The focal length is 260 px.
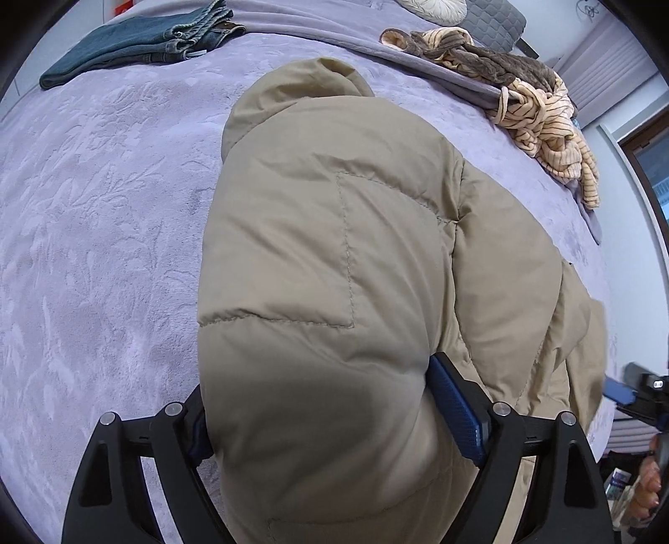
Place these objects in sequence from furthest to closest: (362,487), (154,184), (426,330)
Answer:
(154,184) > (426,330) > (362,487)

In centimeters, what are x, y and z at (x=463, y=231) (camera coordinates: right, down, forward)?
(6.1, -2.6, 11.1)

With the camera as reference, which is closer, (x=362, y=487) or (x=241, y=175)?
(x=362, y=487)

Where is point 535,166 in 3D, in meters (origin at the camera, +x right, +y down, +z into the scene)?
(0.529, -0.318, 0.480)

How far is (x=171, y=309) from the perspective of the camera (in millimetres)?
152

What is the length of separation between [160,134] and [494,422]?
0.31 metres

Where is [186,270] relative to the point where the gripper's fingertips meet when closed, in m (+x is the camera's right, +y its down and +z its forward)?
(-0.106, -0.046, 0.031)

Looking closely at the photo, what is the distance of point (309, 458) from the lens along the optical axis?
0.07 m

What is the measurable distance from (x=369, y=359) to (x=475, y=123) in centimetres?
56.8

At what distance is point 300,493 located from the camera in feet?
0.22

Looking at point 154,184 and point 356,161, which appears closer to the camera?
point 356,161

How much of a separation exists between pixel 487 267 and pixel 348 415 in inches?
3.54

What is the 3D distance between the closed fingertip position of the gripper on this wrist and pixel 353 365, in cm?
5.7

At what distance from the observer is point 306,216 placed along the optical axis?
0.274ft

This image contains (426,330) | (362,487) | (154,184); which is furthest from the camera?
(154,184)

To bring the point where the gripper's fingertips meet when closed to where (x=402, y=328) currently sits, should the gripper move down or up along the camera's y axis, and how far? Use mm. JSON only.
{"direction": "up", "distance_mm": 21}

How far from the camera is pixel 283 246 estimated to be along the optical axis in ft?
0.26

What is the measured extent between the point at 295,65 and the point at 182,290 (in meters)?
0.16

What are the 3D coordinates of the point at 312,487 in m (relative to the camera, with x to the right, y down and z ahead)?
(-0.008, 0.066, 0.067)

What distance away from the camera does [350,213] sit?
0.09 m

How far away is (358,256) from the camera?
8.3cm

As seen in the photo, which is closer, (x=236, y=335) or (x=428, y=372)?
(x=236, y=335)

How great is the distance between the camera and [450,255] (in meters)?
0.11

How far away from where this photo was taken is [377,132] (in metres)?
0.10

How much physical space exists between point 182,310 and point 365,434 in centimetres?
14.5

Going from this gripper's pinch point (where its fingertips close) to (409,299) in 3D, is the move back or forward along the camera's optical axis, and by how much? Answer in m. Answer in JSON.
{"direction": "back", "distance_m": 0.043}

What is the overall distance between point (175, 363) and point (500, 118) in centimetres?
70.2
